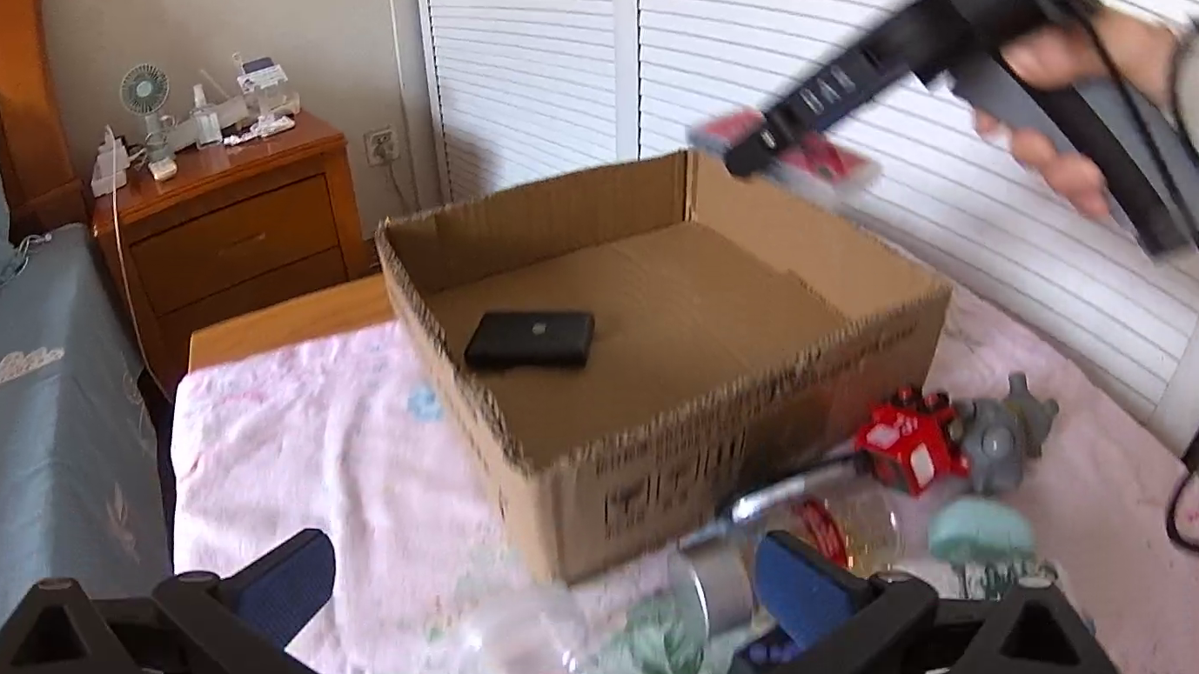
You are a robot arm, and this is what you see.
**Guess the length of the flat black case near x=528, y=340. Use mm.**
Roughly 69 millimeters.

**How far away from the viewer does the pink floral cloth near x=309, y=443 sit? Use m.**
Close to 0.345 meters.

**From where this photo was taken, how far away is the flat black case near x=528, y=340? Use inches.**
Depth: 14.1 inches.

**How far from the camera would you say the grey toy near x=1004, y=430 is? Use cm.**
26.1 centimeters, roughly.

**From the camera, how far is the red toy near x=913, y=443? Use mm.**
The camera is 261 millimeters from the red toy near x=913, y=443.

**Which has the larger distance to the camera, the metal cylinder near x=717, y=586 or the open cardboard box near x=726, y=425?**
Farther: the open cardboard box

